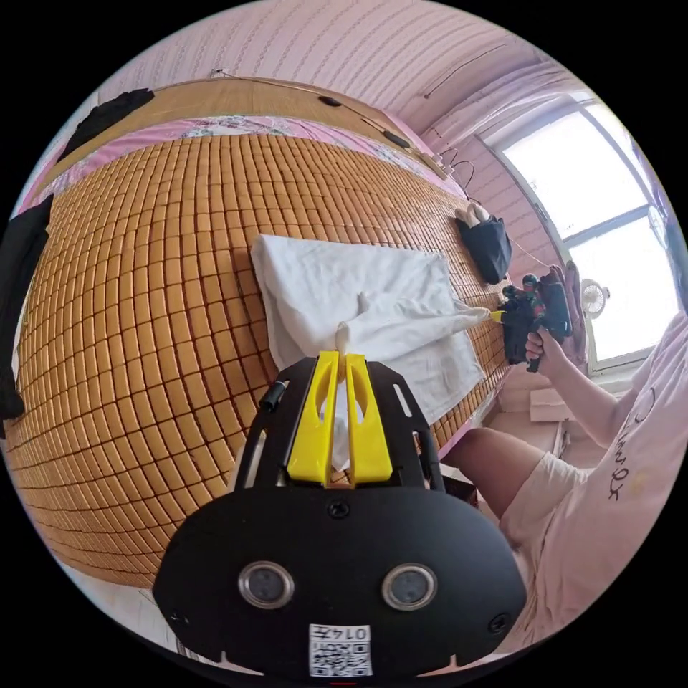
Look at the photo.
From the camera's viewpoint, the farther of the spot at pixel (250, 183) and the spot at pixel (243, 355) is the spot at pixel (250, 183).
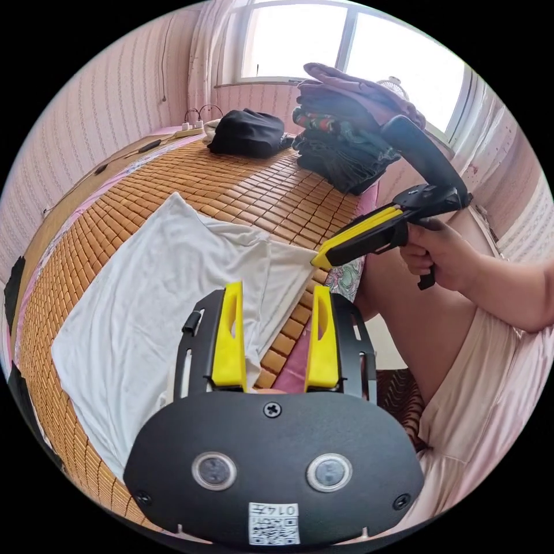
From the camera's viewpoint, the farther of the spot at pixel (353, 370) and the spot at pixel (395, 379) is the spot at pixel (395, 379).
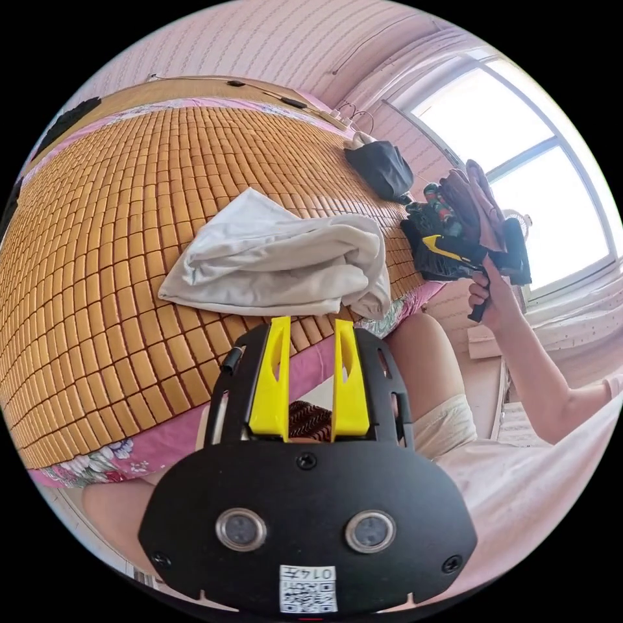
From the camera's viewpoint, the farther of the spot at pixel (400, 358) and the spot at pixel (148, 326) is the spot at pixel (400, 358).
